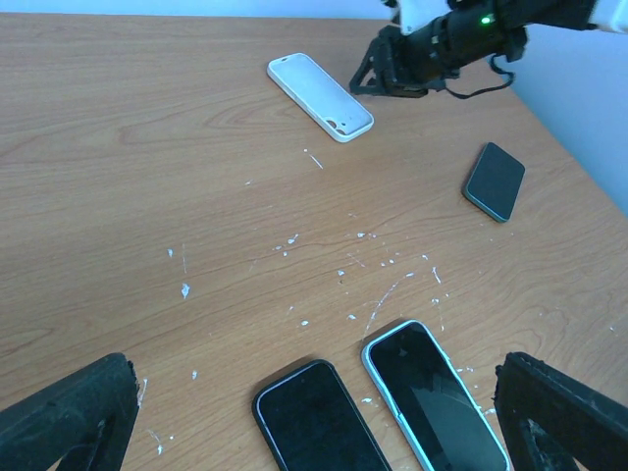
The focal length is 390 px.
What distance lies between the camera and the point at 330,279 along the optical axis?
38.0cm

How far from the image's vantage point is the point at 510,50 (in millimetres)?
365

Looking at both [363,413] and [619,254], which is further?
[619,254]

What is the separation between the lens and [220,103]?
0.455m

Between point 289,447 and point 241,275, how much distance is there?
0.148m

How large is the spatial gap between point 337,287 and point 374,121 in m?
0.267

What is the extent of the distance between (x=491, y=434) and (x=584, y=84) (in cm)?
62.8

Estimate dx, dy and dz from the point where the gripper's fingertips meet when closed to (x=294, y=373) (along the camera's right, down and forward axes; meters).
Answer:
(-0.014, 0.076, 0.217)

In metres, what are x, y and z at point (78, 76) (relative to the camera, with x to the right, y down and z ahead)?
(-0.250, -0.173, 0.409)

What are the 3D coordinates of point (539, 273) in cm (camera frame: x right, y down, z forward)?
(29.0, 4.6, 48.3)

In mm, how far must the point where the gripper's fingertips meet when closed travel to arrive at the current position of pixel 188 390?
232

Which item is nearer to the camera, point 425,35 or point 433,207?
point 425,35

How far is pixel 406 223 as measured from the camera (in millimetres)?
453

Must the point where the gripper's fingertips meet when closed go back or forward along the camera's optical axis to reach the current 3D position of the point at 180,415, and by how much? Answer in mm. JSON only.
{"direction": "forward", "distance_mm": 185}

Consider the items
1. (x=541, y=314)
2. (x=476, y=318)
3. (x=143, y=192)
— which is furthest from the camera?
(x=541, y=314)

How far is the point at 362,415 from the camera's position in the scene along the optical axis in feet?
1.058

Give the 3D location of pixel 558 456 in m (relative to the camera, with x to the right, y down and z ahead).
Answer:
(0.050, 0.045, 0.077)

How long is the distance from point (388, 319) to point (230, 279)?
158 mm

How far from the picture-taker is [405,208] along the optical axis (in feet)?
1.524

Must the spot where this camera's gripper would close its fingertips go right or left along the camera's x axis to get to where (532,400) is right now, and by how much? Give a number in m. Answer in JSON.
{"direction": "right", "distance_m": 0.044}

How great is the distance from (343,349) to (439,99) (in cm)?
45.6

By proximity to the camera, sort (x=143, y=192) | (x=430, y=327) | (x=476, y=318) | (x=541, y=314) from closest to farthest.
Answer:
1. (x=143, y=192)
2. (x=430, y=327)
3. (x=476, y=318)
4. (x=541, y=314)

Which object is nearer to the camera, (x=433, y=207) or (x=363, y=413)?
(x=363, y=413)

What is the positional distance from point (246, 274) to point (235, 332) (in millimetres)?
56

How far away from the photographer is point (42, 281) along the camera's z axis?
0.971 feet

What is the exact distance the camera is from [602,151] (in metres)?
0.657

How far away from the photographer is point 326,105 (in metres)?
0.506
